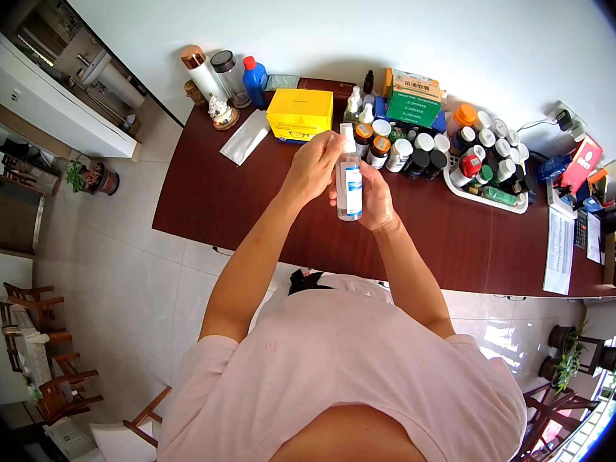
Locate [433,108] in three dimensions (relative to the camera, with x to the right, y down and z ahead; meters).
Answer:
(0.269, -0.257, 0.406)

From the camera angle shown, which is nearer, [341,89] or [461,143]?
[461,143]

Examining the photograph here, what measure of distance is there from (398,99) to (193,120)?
632 mm

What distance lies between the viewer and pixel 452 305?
1257 millimetres

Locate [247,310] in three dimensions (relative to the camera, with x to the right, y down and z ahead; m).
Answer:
(-0.085, 0.113, 0.316)

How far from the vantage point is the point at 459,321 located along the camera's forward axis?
1.23 meters

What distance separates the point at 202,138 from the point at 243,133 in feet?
0.46

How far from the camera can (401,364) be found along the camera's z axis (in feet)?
0.64

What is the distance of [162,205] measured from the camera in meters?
0.62

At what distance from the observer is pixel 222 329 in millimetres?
280

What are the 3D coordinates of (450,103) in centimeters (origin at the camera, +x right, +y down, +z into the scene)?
(38.7, -33.9, 48.5)

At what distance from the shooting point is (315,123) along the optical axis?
49.8cm

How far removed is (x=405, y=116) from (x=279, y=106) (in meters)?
0.29

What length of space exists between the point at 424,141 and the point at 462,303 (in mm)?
1270

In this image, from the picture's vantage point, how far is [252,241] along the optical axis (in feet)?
1.01

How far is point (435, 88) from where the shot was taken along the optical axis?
0.40 m

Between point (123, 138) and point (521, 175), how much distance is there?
7.680ft

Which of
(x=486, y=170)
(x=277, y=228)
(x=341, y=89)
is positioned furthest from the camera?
(x=341, y=89)

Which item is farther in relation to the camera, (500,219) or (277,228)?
(500,219)

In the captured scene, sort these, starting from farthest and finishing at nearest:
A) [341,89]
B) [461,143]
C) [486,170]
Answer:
[341,89] → [461,143] → [486,170]

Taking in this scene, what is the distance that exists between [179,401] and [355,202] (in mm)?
344

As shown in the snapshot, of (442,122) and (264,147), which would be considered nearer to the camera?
(442,122)

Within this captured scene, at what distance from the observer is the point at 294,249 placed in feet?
1.91
